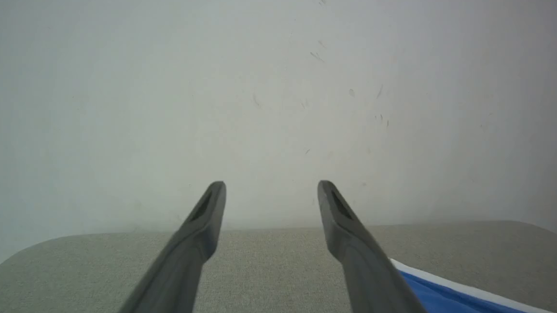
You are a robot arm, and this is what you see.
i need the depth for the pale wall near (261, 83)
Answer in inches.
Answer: 18.5 in
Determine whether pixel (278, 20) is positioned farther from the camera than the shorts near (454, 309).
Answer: Yep
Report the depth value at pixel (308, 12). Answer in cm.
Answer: 43.8 cm
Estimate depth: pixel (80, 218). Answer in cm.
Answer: 51.8 cm
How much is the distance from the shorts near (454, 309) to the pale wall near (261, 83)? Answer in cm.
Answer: 44.6 cm
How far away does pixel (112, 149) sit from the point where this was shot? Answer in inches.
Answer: 18.8 in
